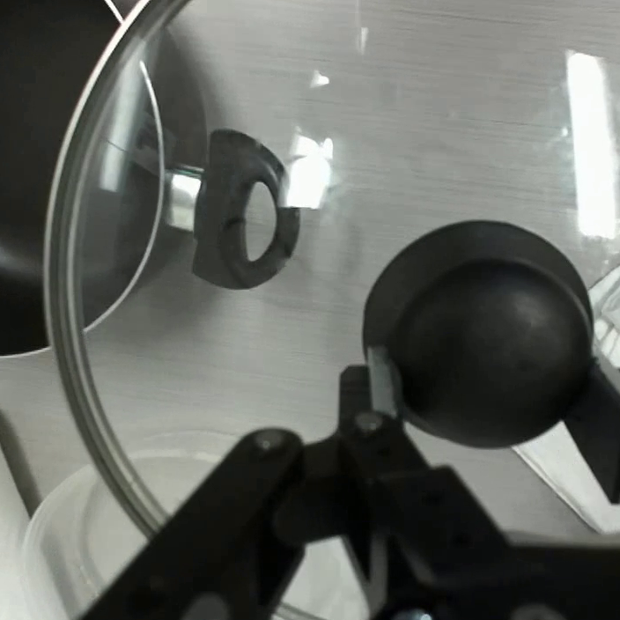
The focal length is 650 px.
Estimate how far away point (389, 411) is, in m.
0.13
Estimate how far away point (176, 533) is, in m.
0.09
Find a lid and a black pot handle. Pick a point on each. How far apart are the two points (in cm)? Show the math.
Lid: pixel (567, 119), depth ≈ 40.2 cm
Black pot handle: pixel (242, 165), depth ≈ 32.2 cm
Gap across the image ≈ 19.3 cm
Depth gap = 40.2 - 32.2 = 8.0 cm
Distance = sqrt(gap across the image^2 + depth gap^2) = sqrt(19.3^2 + 8.0^2) = 20.9 cm
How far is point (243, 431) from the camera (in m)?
0.50
